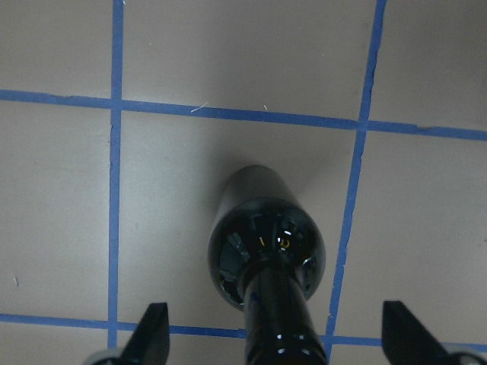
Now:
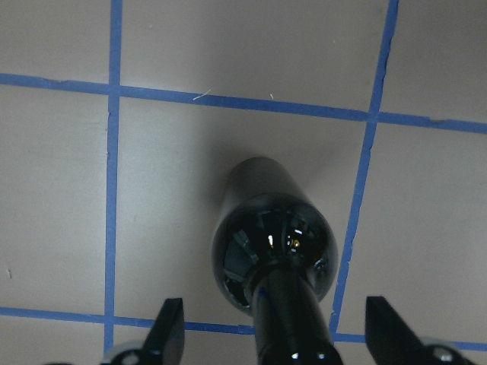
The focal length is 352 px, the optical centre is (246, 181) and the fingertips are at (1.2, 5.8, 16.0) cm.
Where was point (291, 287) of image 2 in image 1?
[279, 284]
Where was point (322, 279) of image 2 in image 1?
[310, 277]
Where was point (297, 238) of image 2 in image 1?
[286, 238]
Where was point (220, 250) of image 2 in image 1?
[215, 251]
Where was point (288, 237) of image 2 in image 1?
[279, 238]
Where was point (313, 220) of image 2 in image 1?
[303, 222]
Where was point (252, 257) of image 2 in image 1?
[243, 255]
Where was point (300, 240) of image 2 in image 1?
[289, 241]
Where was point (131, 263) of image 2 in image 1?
[133, 269]
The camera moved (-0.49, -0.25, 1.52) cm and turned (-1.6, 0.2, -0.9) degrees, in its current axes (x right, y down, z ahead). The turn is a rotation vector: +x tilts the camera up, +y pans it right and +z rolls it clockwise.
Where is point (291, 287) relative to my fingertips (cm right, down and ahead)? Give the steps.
In image 1: (279, 284)
Lens distortion: small
With the camera's turn undone = (279, 284) rotated by (1.6, -0.2, 0.9) degrees = (276, 274)
Parallax in x = 276 - 291 = -15 px
Pixels from centre = 276 - 246 = 30 px
Depth = (focal length × move right - pixels from centre × move ahead) / parallax = (352 × (-0.49) - 30 × 1.52) / (-15) = (-172.48 - 45.6) / (-15) = -218.08 / (-15) = 14.5 cm
Right of the camera = (x - centre x) × depth / focal length = (291 - 246) × 14.5 / 352 = 1.9 cm
Down from the camera = (y - centre y) × depth / focal length = (287 - 181) × 14.5 / 352 = 4.4 cm
Offset = (right, down, depth) - fingertips = (1.9, 4.4, 14.5) - (1.2, 5.8, 16.0) = (0.7, -1.4, -1.5) cm
Between the fingers? maybe
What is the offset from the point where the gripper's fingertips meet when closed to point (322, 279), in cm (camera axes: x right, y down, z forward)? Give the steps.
In image 1: (310, 277)
Lens distortion: small
With the camera's turn undone = (310, 277) rotated by (1.6, -0.2, 0.9) degrees = (307, 267)
Parallax in x = 307 - 322 = -15 px
Pixels from centre = 307 - 246 = 61 px
Depth = (focal length × move right - pixels from centre × move ahead) / parallax = (352 × (-0.49) - 61 × 1.52) / (-15) = (-172.48 - 92.72) / (-15) = -265.2 / (-15) = 17.7 cm
Right of the camera = (x - centre x) × depth / focal length = (322 - 246) × 17.7 / 352 = 3.8 cm
Down from the camera = (y - centre y) × depth / focal length = (279 - 181) × 17.7 / 352 = 4.9 cm
Offset = (right, down, depth) - fingertips = (3.8, 4.9, 17.7) - (1.2, 5.8, 16.0) = (2.6, -0.9, 1.7) cm
Between the fingers? no
